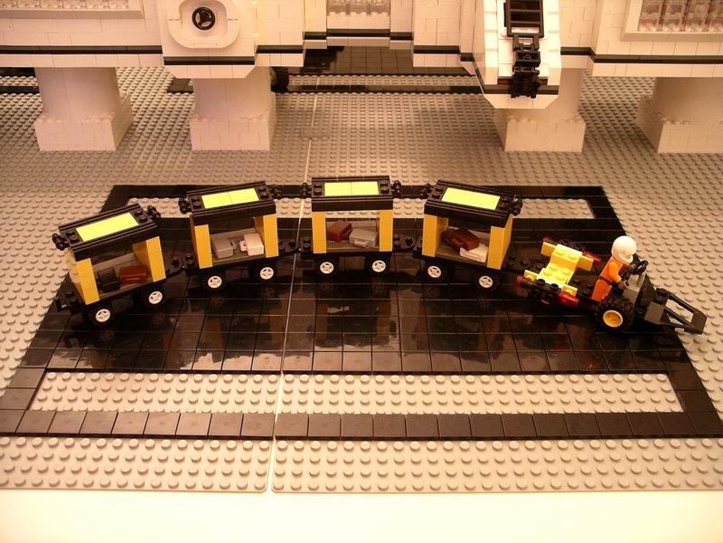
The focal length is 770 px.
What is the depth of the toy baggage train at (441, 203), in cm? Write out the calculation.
Edge pixels: (60, 296), (697, 308)
True span ≈ 37.9 cm
Span in pixels = √((697 − 60)² + (308 − 296)²) = 637 px
Depth = focal length × true span / span in pixels = 770 × 37.9 / 637 = 45.8 cm
